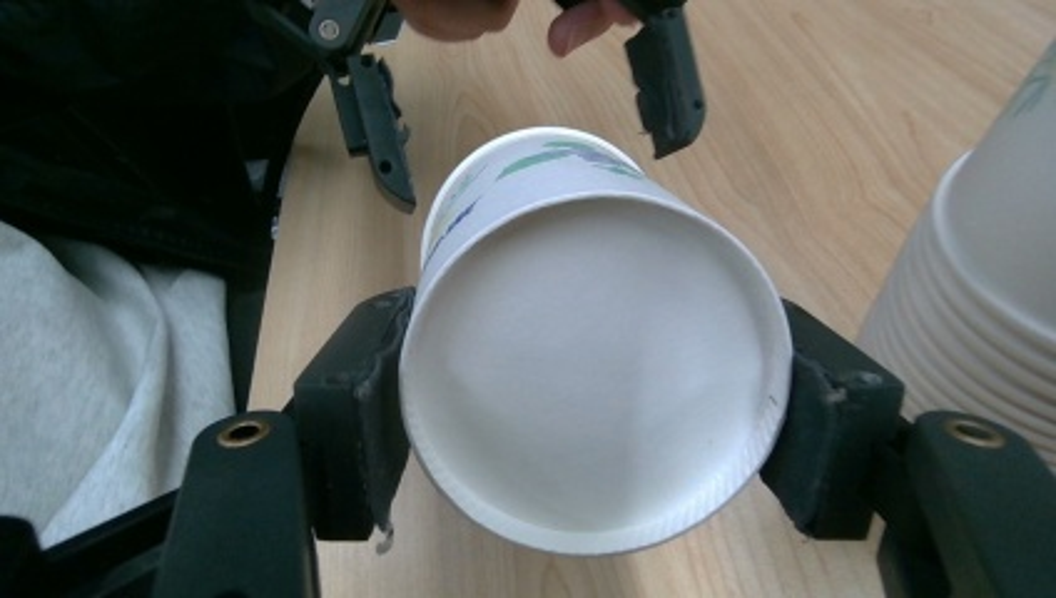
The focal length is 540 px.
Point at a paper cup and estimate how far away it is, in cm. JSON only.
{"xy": [596, 365], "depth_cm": 7.6}
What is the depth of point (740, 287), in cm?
7.4
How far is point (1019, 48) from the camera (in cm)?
28.7
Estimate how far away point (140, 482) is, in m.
0.203
